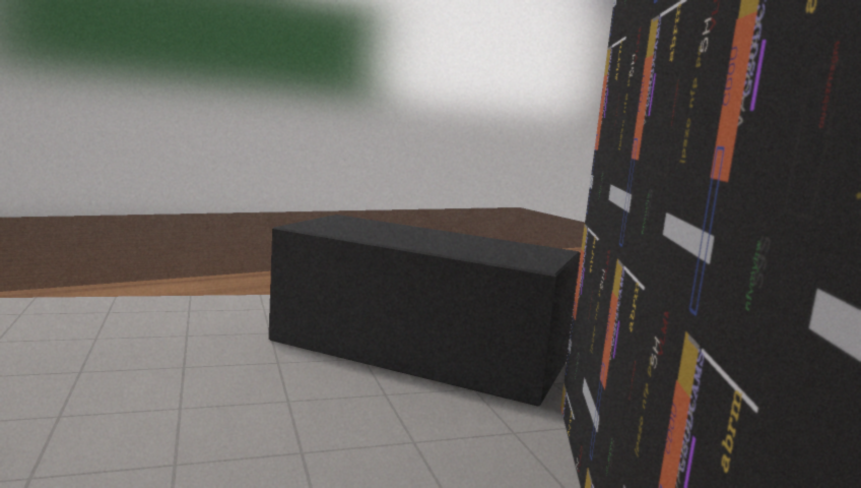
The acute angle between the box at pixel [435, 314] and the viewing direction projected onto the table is 68°.
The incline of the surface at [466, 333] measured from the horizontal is 90°.
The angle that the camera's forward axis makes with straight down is 79°.
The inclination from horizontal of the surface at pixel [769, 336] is 90°.
